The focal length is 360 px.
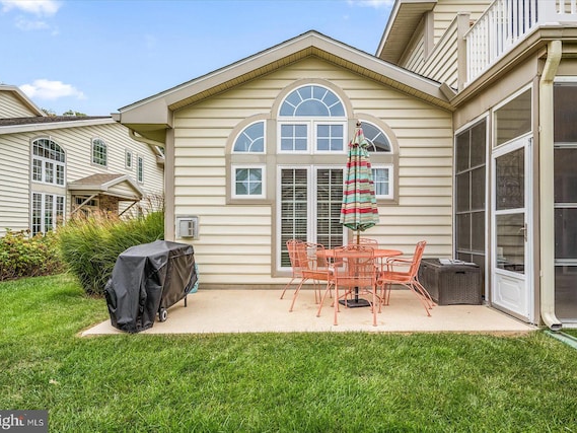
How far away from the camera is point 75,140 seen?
1302 centimetres

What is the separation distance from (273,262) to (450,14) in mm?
6005

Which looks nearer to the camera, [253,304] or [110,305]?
[110,305]

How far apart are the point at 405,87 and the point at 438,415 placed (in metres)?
4.91

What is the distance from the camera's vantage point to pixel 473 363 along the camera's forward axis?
9.06 feet

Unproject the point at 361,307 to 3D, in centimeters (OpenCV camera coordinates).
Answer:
(93, 116, 459)

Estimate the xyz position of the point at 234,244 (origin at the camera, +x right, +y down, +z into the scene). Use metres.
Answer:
(-0.86, 0.46, 5.89)

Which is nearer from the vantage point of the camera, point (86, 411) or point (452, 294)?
point (86, 411)

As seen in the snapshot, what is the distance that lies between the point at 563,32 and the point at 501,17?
104 centimetres

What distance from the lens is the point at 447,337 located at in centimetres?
338

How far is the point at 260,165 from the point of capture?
19.3 feet

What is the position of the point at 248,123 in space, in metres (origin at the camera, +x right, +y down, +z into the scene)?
(-0.64, -1.51, 5.92)

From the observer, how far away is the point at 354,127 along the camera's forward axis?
231 inches

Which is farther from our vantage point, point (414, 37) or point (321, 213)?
point (414, 37)

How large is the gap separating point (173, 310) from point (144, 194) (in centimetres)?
1269

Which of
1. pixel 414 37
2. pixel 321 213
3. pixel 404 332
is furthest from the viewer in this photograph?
pixel 414 37

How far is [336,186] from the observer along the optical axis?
230 inches

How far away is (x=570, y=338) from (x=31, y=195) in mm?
13212

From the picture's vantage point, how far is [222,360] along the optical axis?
2895 mm

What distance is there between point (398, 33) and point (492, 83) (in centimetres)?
474

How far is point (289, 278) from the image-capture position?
19.2ft

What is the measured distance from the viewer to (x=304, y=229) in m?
5.86

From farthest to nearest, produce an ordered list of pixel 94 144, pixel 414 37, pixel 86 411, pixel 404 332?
pixel 94 144 > pixel 414 37 > pixel 404 332 > pixel 86 411
